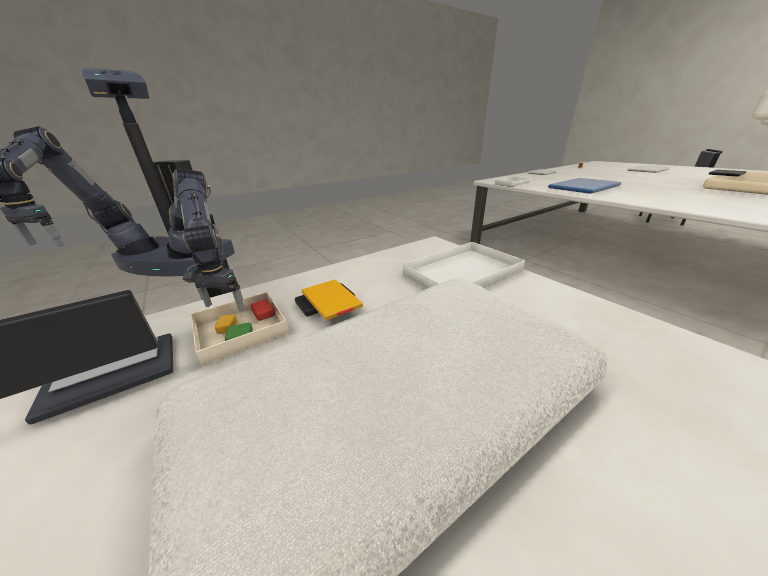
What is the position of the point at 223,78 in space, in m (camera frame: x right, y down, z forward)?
(-3.550, -4.634, 6.318)

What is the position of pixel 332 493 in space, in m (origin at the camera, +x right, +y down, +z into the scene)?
(-0.071, 0.283, 0.394)

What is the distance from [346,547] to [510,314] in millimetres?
608

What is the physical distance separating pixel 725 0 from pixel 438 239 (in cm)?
734.5

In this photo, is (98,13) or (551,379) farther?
(98,13)

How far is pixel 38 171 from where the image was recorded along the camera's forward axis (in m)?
5.374

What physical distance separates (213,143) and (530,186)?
7040 mm

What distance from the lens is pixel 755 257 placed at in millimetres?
3138

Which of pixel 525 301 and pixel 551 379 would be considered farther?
pixel 525 301

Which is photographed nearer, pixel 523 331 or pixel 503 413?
pixel 503 413

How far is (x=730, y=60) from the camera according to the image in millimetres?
4705

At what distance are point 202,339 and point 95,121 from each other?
299.74 inches

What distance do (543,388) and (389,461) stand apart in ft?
1.071

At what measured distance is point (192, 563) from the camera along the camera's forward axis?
334 millimetres

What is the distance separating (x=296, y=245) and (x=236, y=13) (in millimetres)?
5962

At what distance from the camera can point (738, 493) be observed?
1.617 ft

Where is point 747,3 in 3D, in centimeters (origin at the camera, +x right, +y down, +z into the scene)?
(563.5, -441.0, 442.8)

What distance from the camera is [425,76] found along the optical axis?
352.12 inches

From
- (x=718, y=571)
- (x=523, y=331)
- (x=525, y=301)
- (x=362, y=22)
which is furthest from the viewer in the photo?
(x=362, y=22)

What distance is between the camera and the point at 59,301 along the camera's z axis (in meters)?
2.724

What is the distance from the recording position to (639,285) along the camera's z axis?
8.780 feet

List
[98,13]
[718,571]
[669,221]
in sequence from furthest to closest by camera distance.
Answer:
[98,13] > [669,221] > [718,571]

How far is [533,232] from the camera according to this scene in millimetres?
4075
